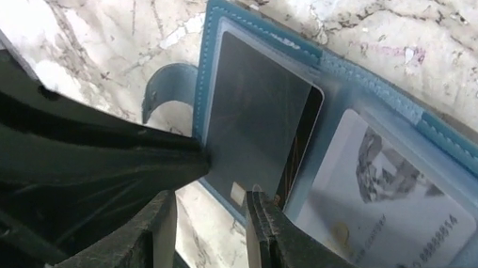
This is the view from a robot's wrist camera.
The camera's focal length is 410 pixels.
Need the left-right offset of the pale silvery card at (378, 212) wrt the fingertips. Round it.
Right by 2 inches.
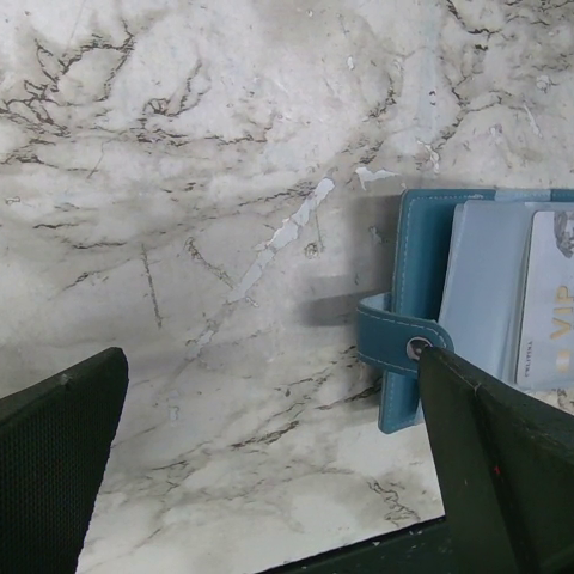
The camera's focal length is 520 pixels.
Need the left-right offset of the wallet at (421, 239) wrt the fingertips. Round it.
Right by 2 inches.
